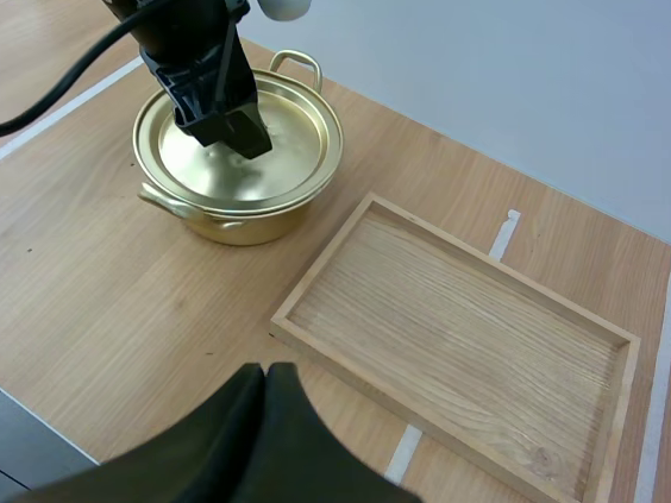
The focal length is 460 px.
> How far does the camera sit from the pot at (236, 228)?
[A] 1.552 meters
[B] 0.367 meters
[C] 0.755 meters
B
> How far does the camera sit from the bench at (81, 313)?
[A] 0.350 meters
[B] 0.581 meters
A
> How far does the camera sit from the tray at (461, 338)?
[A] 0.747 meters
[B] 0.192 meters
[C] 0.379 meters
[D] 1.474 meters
C
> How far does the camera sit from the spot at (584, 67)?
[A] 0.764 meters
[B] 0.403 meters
B
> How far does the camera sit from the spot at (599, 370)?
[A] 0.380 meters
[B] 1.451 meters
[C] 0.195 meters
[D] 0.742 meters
A
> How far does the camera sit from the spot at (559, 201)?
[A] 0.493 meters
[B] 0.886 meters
A
